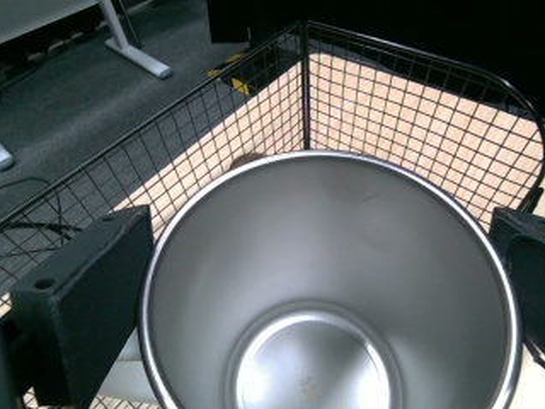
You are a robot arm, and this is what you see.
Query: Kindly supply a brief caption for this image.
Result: Metal container between gripper fingers
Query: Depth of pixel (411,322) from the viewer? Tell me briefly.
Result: 9.9 cm.
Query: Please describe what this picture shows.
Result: A round metal container is positioned between two dark gripper fingers, with a black wire mesh basket on a light wooden surface behind it and a dark carpeted floor in the background.
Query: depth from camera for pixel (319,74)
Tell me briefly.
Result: Somewhere near 53.5 cm.
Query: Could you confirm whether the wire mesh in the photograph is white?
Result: No, the wire mesh is black.
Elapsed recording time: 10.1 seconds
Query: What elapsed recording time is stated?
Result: 10.1 seconds
